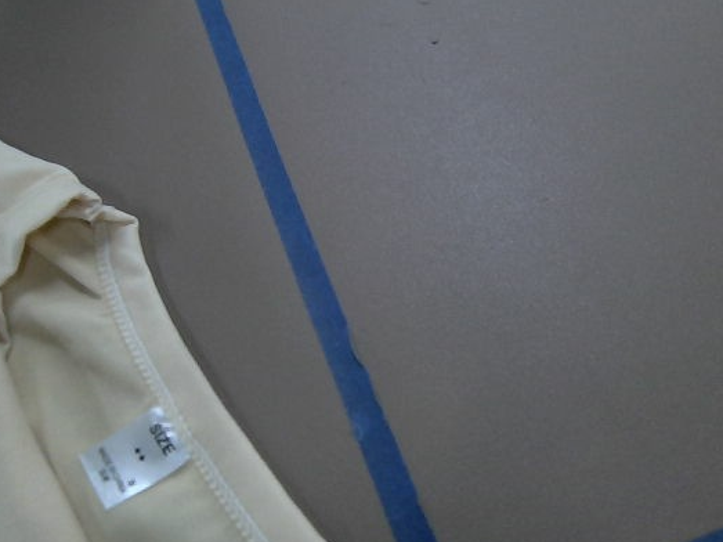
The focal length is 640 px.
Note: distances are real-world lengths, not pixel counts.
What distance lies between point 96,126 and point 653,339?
0.690 ft

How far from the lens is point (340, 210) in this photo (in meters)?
0.215

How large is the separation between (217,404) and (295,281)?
0.149ft

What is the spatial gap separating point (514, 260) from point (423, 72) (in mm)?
83

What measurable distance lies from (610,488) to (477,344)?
5.1 cm

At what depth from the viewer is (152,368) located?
19.8cm

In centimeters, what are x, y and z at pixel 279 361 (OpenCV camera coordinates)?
(-2.5, 2.8, 19.4)

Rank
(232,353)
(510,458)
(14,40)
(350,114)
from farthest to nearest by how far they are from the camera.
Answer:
(14,40), (350,114), (232,353), (510,458)

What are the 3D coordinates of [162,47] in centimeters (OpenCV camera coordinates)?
(-8.1, -9.1, 26.1)

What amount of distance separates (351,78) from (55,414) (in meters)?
0.154

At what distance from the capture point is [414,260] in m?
0.203

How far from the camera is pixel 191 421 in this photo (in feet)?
0.616

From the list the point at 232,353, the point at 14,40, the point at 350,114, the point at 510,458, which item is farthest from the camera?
the point at 14,40

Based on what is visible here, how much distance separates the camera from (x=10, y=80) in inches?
10.43

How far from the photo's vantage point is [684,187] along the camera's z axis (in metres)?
0.202

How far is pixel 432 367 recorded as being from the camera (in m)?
0.187

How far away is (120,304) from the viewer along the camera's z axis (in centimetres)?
20.9

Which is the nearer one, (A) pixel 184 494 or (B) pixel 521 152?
(A) pixel 184 494

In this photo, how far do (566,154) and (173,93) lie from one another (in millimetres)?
149

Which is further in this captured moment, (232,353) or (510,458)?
(232,353)

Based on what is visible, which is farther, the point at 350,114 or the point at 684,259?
the point at 350,114

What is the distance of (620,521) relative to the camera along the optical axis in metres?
0.162

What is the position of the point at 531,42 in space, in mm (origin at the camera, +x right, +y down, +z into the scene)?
(62, -83, 236)
